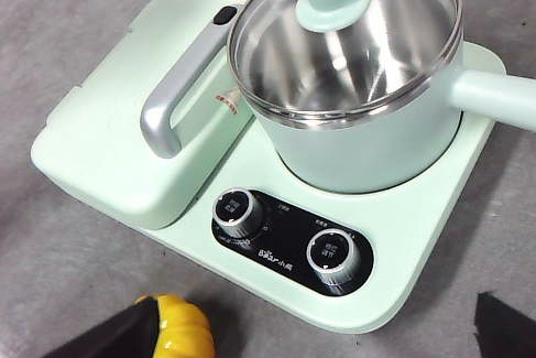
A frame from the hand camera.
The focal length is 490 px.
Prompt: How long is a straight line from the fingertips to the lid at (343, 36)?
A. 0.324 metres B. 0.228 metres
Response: B.

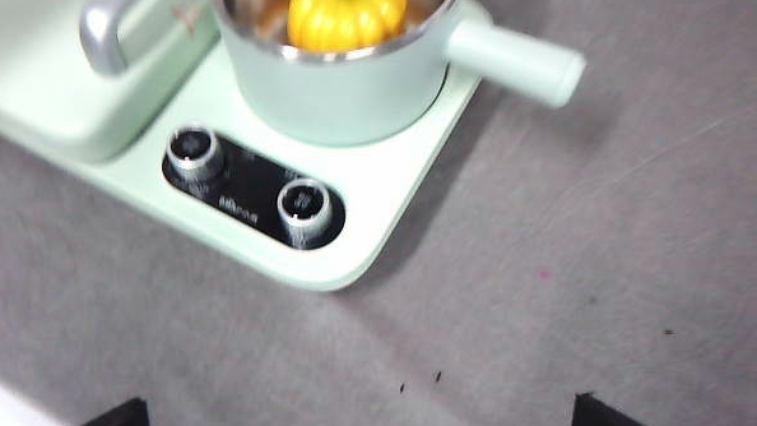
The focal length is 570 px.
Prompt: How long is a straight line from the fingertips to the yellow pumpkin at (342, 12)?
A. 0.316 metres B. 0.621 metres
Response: A.

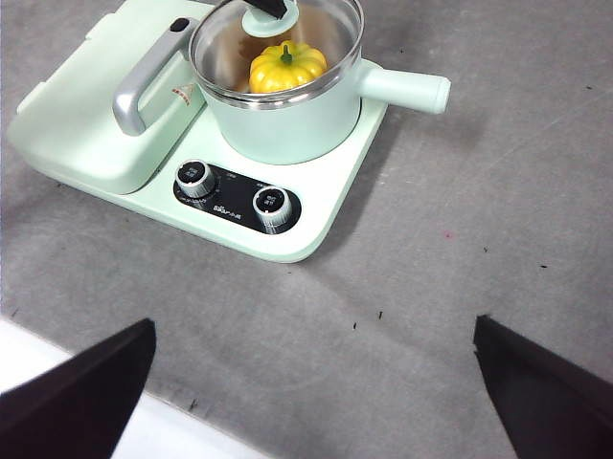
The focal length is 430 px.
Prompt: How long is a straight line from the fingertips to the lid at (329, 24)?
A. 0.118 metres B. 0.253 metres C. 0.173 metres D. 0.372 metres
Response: D.

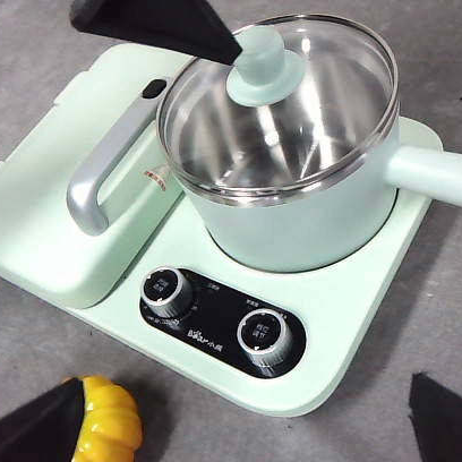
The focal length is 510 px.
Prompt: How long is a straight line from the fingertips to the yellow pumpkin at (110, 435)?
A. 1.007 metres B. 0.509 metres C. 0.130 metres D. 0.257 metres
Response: D.

